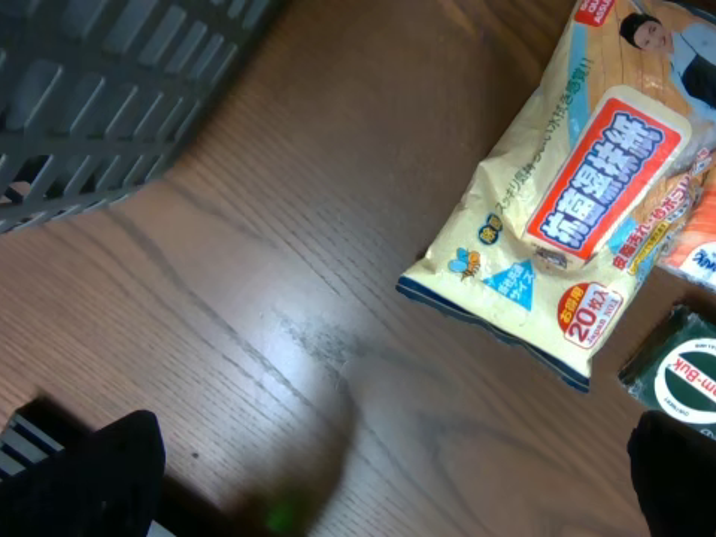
Prompt: How much left-right adjustment before the fingers are lined up with the dark round-labelled pack? Reply in plain English.
Response: Should be 18.2 cm right.

Prompt: right shift needed to reach the snack bag at (654,90)? Write 1 for yes and 0 for no.
Response: 1

Prompt: Calculate the tool-frame translation, excluding approach, that aligns the gripper with the grey basket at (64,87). Reply in plain English.
Response: 11.3 cm left and 5.6 cm up to line up with the grey basket.

Prompt: How much should the hand move up or down, in its own frame, to line up with the snack bag at (654,90)? Reply in plain English.
Response: 4.7 cm up in the wrist view.

Prompt: Determine if the end effector, advanced 11 cm along its pointing direction, would still be short of the dark round-labelled pack. Write 1 for yes and 0 for no.
Response: 1

Prompt: Along the approach direction, how far must the gripper still advance to reach the snack bag at (654,90)? Reply in plain English.
Response: The snack bag at (654,90): 18.3 cm.

